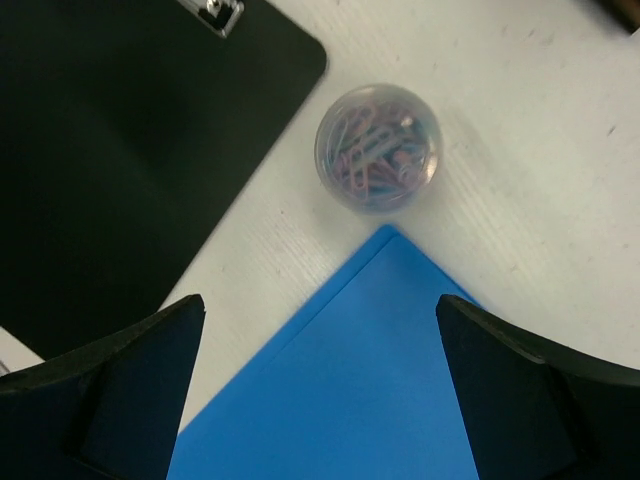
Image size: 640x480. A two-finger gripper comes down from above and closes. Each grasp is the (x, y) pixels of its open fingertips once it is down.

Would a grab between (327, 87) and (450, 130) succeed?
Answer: Yes

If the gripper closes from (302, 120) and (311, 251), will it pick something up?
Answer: No

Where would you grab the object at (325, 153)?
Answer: [[331, 85], [414, 215]]

